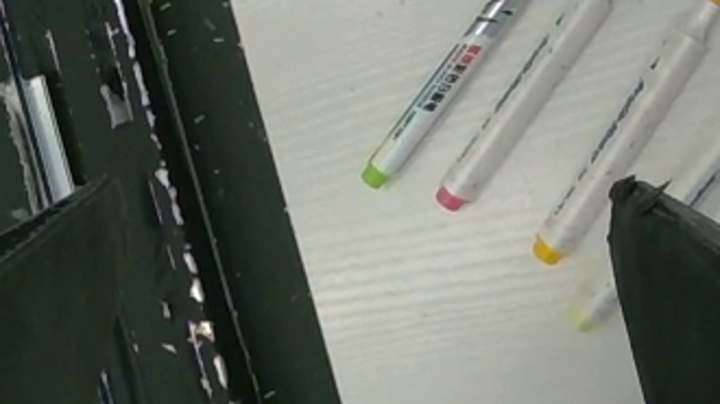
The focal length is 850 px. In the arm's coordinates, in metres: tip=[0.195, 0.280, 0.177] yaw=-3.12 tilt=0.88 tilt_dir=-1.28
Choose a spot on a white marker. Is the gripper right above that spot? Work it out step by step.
White marker: pixel (555, 55)
Going straight down, the gripper lands at: (507, 124)
Error right in the picture ≈ 0.016 m
Error up in the picture ≈ 0.025 m
Picture right, in the arm's axes = (cos(yaw), sin(yaw)) = (cos(-3.12), sin(-3.12)) = (-1.000, -0.022)
Picture up, in the arm's axes = (-sin(yaw), cos(yaw)) = (0.022, -1.000)
Move = error right × picture right + error up × picture up = 0.016 × (-1.000, -0.022) + 0.025 × (0.022, -1.000) = (-0.015, -0.025) m
New position = tip + move = (0.195, 0.280) + (-0.015, -0.025) = (0.180, 0.255) m
Length of the move = √((-0.015)² + (-0.025)²) = 0.029 m
Lined up (within 0.02 m)? 0.029 ≥ 0.02, so no
